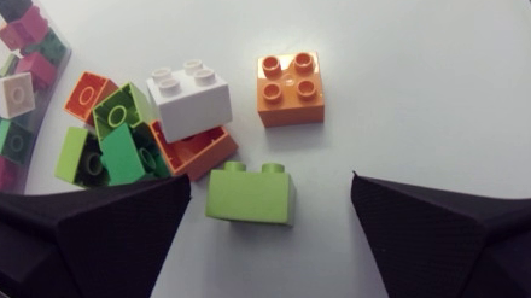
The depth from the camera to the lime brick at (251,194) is 9.8 centimetres.
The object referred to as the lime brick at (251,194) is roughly 3.3 centimetres long.
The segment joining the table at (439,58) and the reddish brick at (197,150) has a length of 15.1 centimetres.
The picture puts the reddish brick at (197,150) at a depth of 12.6 centimetres.
